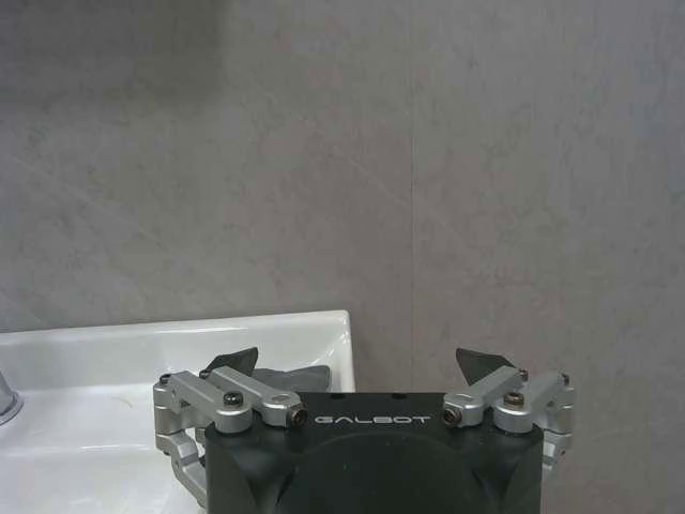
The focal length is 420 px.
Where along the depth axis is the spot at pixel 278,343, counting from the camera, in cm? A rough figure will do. 47 centimeters.
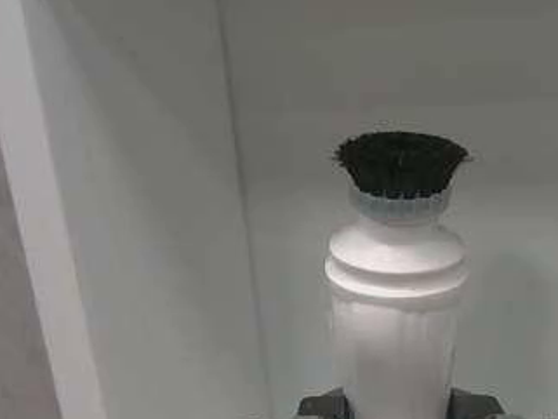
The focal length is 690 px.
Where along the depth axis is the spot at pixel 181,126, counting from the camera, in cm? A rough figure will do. 23 centimeters.
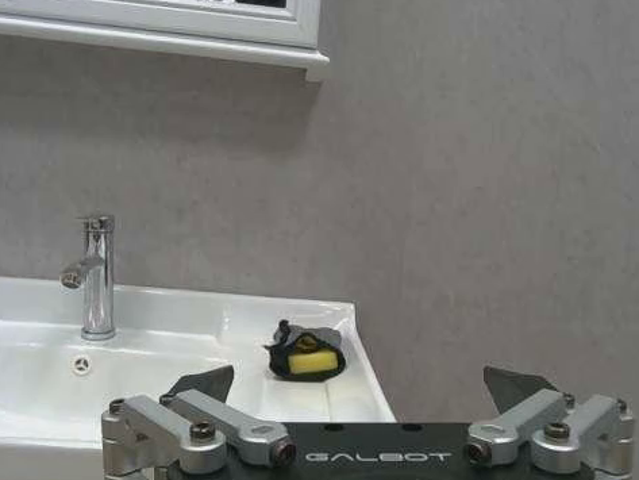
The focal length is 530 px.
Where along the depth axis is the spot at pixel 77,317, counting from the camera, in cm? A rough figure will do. 83 centimeters.
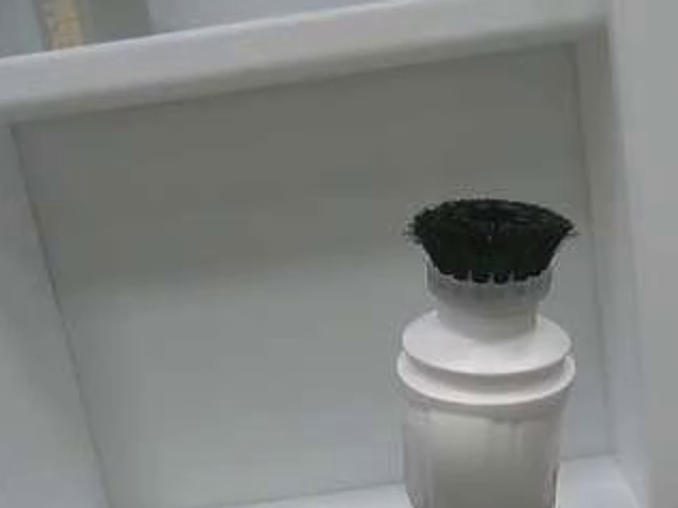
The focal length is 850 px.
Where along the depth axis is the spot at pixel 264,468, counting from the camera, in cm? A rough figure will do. 42 centimeters.
